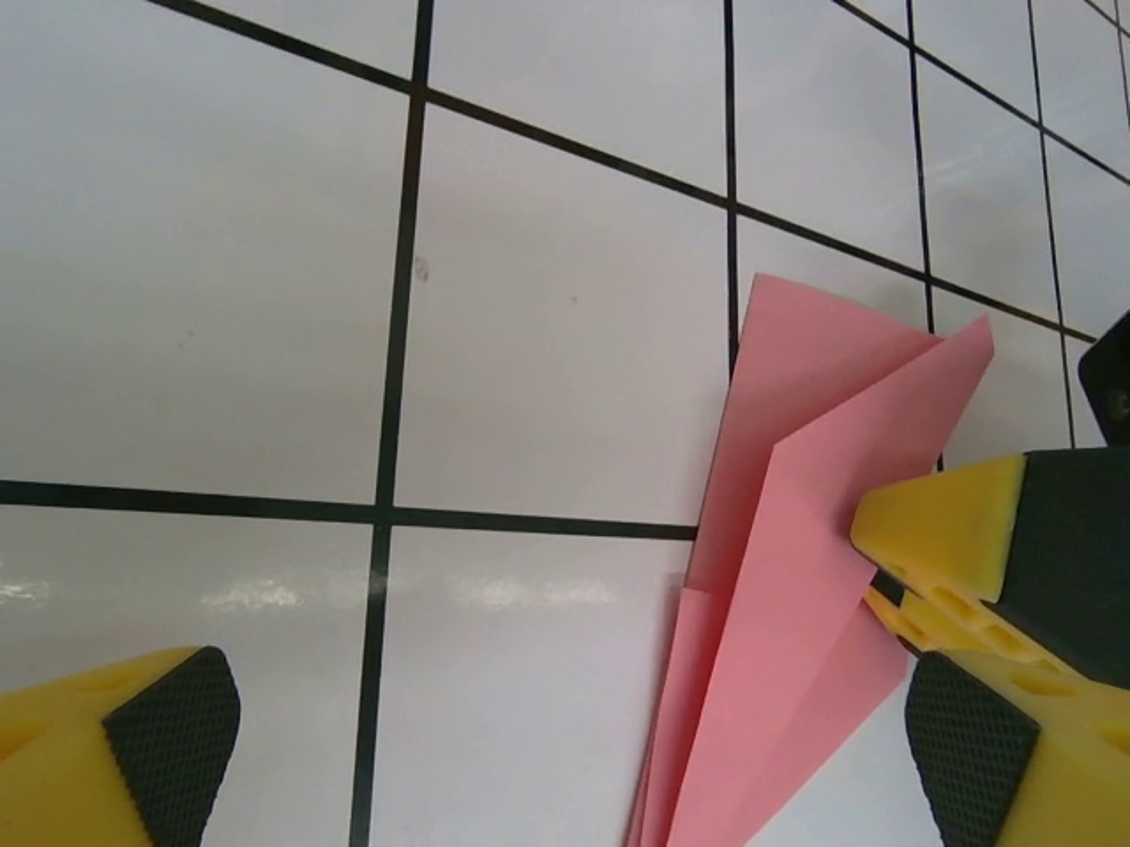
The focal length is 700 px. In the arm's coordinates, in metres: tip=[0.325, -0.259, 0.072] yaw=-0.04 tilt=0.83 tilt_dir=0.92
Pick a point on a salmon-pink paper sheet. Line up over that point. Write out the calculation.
Salmon-pink paper sheet: pixel (795, 662)
Where the gripper would land: (411, 639)
Error right in the picture ≈ 0.094 m
Error up in the picture ≈ -0.010 m
Picture right, in the arm's axes = (cos(yaw), sin(yaw)) = (cos(-0.04), sin(-0.04)) = (0.999, -0.040)
Picture up, in the arm's axes = (-sin(yaw), cos(yaw)) = (0.040, 0.999)
Move = error right × picture right + error up × picture up = 0.094 × (0.999, -0.040) + (-0.010) × (0.040, 0.999) = (0.094, -0.014) m
Goal = tip + move = (0.325, -0.259) + (0.094, -0.014) = (0.419, -0.273) m
Length of the move = √(0.094² + (-0.014)²) = 0.095 m
Lined up already (within 0.02 m)? 0.095 ≥ 0.02, so no
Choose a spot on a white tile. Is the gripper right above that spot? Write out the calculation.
White tile: pixel (202, 180)
Where the gripper would land: (411, 639)
Error right in the picture ≈ -0.048 m
Error up in the picture ≈ 0.090 m
Picture right, in the arm's axes = (cos(yaw), sin(yaw)) = (cos(-0.04), sin(-0.04)) = (0.999, -0.040)
Picture up, in the arm's axes = (-sin(yaw), cos(yaw)) = (0.040, 0.999)
Move = error right × picture right + error up × picture up = -0.048 × (0.999, -0.040) + 0.090 × (0.040, 0.999) = (-0.044, 0.092) m
Goal = tip + move = (0.325, -0.259) + (-0.044, 0.092) = (0.281, -0.167) m
Length of the move = √((-0.044)² + 0.092²) = 0.102 m
Lined up (within 0.02 m)? 0.102 ≥ 0.02, so no
